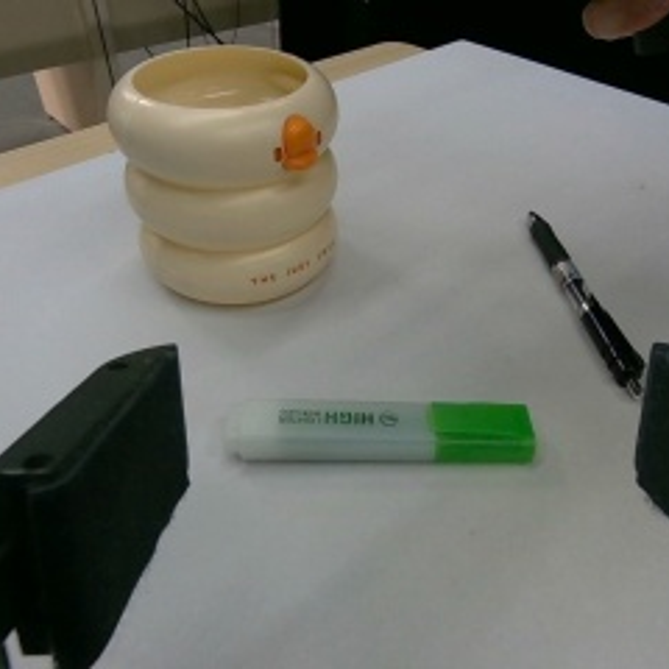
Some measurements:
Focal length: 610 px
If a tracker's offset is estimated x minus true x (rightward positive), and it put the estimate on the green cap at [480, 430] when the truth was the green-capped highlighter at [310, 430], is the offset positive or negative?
Positive.
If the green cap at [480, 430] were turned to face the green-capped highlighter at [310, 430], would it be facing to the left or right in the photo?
Left.
